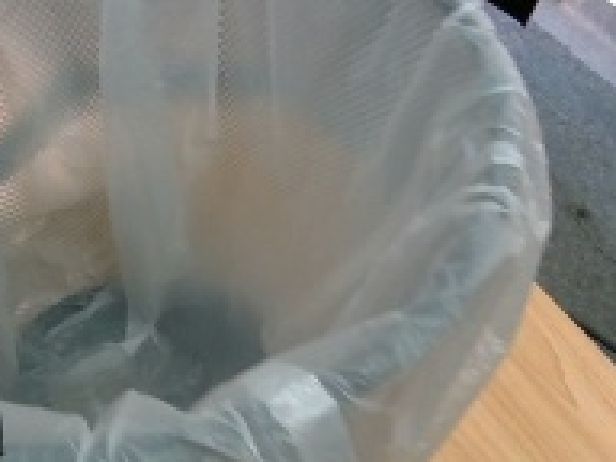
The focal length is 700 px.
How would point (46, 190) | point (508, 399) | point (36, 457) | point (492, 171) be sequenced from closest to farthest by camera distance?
point (36, 457) → point (492, 171) → point (46, 190) → point (508, 399)

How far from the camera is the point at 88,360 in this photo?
0.41m

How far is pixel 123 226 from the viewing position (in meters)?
0.38

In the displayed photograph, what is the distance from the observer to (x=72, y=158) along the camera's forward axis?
13.50 inches

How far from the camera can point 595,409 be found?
1.478ft

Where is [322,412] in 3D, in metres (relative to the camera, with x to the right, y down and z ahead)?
(0.003, 0.035, 0.133)

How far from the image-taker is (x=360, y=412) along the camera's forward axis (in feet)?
0.45

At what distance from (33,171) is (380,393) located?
0.836 feet

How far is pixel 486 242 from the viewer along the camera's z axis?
0.543 ft

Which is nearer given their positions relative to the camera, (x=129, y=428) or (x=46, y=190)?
(x=129, y=428)

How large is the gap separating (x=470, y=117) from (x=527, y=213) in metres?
0.04

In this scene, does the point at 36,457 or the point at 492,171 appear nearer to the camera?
the point at 36,457

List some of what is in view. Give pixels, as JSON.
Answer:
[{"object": "clear plastic bag", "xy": [126, 226]}]

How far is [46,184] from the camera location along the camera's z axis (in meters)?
0.35

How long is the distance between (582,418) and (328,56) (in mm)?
303

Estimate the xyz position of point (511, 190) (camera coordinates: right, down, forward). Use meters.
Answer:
(0.052, -0.010, 0.182)

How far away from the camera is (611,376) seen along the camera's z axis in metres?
0.47

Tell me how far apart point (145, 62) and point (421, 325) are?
20.3 centimetres
